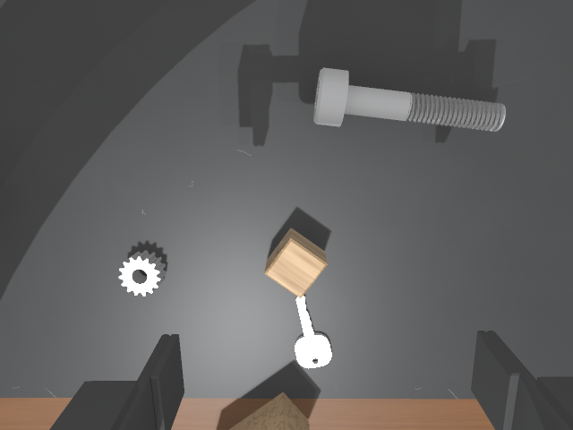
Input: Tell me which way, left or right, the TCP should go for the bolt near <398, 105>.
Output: Right, no doubt.
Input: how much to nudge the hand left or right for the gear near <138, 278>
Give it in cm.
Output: Should be 10.9 cm left.
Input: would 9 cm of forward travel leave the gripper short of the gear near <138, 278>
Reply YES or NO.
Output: YES.
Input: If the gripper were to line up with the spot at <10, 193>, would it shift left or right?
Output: Left for the spot at <10, 193>.
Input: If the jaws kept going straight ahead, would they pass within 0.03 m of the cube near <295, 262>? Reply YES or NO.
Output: YES.
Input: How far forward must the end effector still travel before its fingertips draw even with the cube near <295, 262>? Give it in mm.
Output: Looks like 108 mm.
